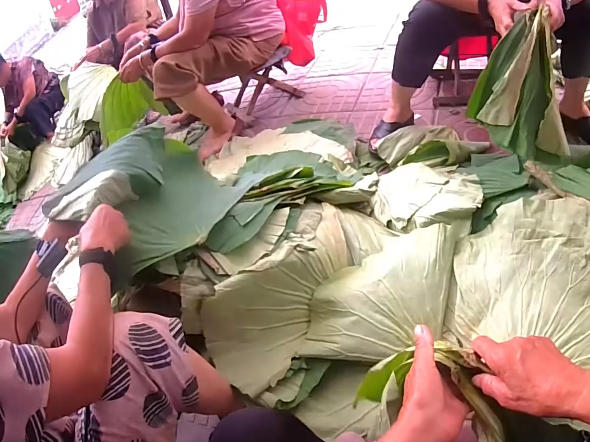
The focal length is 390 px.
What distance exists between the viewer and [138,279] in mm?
670

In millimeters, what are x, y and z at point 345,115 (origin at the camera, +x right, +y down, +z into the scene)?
(166, -381, 1380)

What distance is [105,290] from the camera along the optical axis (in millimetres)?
506

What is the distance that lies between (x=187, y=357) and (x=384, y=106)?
110.4 cm

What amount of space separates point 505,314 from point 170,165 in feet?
2.569

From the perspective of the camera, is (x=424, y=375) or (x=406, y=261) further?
(x=406, y=261)

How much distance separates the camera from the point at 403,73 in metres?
1.016

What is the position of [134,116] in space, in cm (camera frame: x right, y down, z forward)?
(-64.2, -39.3, 136.8)

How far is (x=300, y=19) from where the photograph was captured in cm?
137.3

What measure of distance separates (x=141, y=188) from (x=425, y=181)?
634 mm

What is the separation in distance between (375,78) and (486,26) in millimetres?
726

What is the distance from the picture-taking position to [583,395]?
22.9 cm

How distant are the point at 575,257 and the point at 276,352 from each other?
627mm

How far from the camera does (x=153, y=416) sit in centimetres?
50.3

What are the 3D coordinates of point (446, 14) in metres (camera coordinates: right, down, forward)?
(0.325, -0.528, 0.827)

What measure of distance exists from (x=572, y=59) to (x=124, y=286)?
1244mm

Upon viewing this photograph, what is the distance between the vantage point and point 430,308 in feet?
2.359

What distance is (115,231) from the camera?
23.58 inches

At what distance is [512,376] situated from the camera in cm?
27.9
